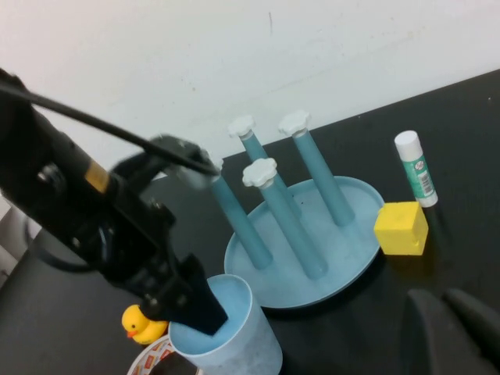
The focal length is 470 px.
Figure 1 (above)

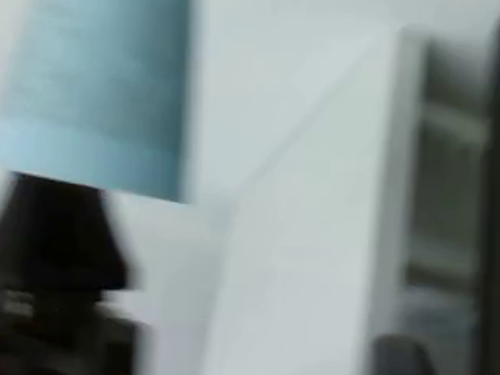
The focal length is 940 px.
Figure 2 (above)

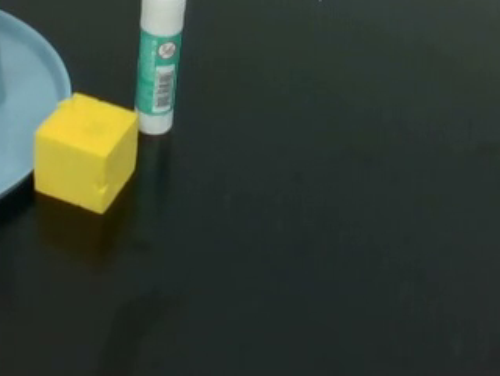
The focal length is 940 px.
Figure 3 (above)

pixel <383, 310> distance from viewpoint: 366 mm
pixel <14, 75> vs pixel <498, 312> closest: Pixel <498, 312>
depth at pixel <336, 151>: 427 mm
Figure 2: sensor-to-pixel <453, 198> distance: 978 mm
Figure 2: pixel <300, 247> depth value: 1098 mm
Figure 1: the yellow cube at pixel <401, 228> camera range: 371 mm
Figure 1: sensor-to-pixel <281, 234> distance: 481 mm
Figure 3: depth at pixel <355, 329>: 357 mm
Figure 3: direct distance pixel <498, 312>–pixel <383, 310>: 47 mm
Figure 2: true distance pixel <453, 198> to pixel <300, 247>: 204 mm
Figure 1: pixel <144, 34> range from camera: 607 mm
